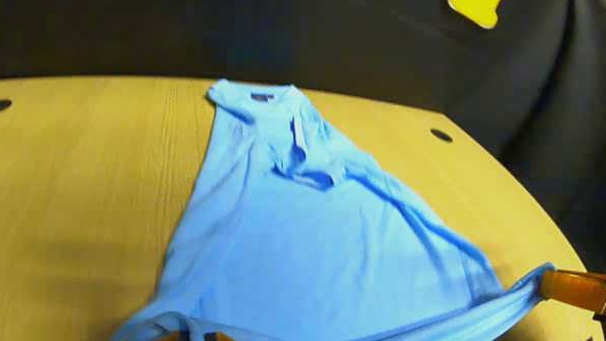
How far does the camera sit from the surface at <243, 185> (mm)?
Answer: approximately 309mm
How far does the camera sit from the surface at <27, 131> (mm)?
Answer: approximately 299mm
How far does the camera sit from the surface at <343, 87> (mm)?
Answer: approximately 643mm
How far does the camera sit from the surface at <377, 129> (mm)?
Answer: approximately 559mm
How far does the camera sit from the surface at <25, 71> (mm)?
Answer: approximately 402mm
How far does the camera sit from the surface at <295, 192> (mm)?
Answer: approximately 326mm
